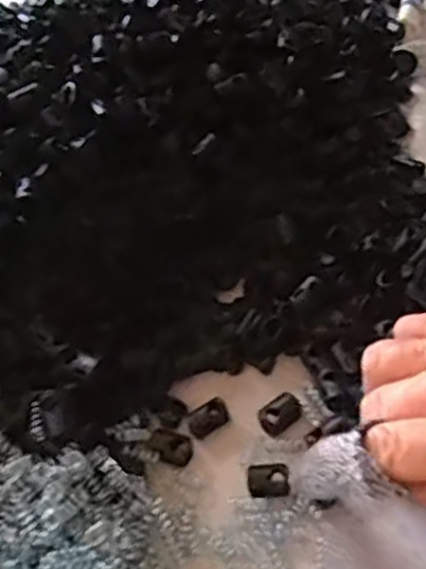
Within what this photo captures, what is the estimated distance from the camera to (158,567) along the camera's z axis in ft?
1.045

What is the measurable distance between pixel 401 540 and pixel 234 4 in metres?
0.318

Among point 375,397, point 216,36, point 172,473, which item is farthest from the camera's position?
point 216,36

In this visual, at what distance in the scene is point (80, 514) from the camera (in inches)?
12.55

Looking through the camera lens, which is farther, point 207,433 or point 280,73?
point 280,73

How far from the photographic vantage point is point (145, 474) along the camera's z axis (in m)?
0.340

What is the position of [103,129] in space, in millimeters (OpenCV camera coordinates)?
(-58, -83, 383)

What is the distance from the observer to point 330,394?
350mm

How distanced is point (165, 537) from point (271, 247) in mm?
154

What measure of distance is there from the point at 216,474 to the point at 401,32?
345mm

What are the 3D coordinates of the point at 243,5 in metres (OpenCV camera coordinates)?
(0.020, -0.178, 0.449)

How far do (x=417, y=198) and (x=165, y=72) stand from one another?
0.530 ft

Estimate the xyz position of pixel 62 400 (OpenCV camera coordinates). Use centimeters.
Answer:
(-6.6, 5.0, 33.0)

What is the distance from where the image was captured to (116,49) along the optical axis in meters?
0.405

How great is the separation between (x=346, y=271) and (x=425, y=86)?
16.8 cm

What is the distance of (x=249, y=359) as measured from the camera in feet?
1.239

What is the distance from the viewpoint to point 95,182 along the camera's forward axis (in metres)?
0.380

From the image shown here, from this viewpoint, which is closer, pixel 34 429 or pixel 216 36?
pixel 34 429

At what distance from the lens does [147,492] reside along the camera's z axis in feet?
1.081

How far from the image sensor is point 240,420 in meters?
0.358

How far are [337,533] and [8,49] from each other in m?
0.298

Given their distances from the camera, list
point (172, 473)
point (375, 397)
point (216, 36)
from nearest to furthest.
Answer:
point (375, 397) → point (172, 473) → point (216, 36)

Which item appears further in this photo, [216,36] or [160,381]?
[216,36]
